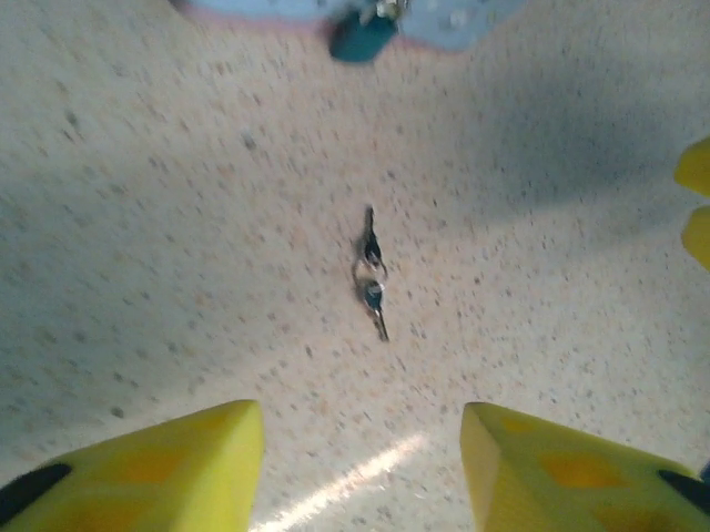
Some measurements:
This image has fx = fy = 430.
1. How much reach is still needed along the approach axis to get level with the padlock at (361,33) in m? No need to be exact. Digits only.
0.15
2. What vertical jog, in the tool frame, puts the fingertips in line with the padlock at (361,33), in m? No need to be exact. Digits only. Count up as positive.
0.08
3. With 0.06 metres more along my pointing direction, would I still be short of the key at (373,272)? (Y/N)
Y
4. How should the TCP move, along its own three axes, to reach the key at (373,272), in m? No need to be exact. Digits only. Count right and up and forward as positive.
[0.01, -0.02, 0.11]
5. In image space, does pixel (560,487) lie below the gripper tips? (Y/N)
Y
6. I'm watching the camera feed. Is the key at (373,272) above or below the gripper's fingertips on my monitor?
above
